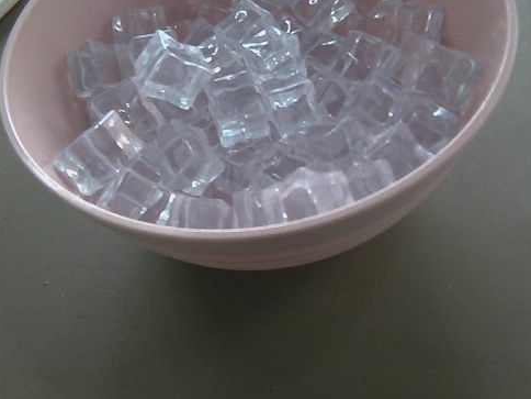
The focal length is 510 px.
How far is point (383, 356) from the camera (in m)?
0.21
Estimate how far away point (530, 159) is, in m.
0.26
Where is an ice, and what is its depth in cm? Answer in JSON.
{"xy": [92, 161], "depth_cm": 20.4}
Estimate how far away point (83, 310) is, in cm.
24.2
